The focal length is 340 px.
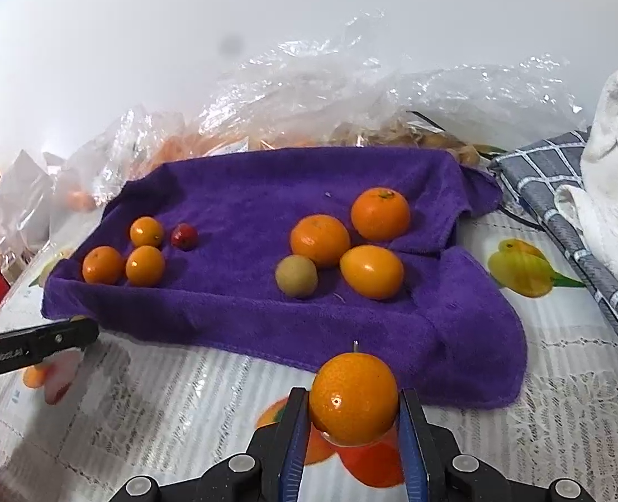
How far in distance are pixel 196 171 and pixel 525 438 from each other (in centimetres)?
39.2

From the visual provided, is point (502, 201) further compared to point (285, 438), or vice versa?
point (502, 201)

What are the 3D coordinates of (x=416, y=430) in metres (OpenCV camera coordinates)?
(0.028, 0.047, 0.079)

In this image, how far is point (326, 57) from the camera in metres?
0.342

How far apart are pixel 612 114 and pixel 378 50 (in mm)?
241

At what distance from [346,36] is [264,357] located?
32.3 cm

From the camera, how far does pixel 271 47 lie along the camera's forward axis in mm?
396

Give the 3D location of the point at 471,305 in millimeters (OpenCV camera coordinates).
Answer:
(75, 24, 144)

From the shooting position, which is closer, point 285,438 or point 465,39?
point 285,438

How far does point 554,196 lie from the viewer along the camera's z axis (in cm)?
22.4

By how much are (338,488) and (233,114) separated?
0.390 m

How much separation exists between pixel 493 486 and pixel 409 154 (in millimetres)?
287

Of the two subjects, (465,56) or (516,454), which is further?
(465,56)

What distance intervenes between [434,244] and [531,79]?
18.5cm

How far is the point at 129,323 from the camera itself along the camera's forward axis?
0.723ft

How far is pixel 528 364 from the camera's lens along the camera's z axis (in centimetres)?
15.3

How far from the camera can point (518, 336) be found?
14.2cm

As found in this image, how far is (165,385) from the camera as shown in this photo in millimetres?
190

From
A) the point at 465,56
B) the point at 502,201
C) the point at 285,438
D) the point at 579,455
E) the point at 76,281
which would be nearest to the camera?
the point at 285,438

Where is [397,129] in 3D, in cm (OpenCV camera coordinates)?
(8.6, -12.7, 33.1)

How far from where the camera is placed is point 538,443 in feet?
0.386

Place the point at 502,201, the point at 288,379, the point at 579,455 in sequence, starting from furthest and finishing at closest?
the point at 502,201 > the point at 288,379 > the point at 579,455

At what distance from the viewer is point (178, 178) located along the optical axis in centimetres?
38.6
